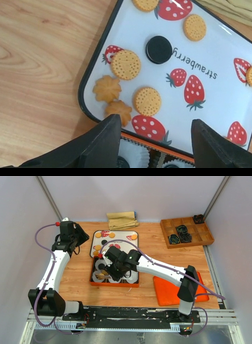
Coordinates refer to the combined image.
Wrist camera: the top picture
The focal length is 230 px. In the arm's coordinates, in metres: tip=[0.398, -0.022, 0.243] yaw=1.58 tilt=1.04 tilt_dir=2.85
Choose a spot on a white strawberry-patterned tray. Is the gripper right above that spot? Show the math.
White strawberry-patterned tray: at (224, 98)
Where the gripper would land: (89, 116)
Offset right in the image: about 0.265 m
Offset up in the image: about 0.041 m
Image right, in the arm's axes = (cos(yaw), sin(yaw)) = (cos(1.58), sin(1.58)) = (-0.009, 1.000)
Image up, in the arm's axes = (-sin(yaw), cos(yaw)) = (-1.000, -0.009)
Move = offset right * image right + offset up * image up = 0.265 * (-0.009, 1.000) + 0.041 * (-1.000, -0.009) = (-0.043, 0.265) m
Goal = tip + move = (0.398, -0.022) + (-0.043, 0.265) = (0.355, 0.243) m
Distance to move = sqrt((-0.043)^2 + 0.265^2) = 0.268 m
Lined up (within 0.02 m)? 0.268 >= 0.02, so no
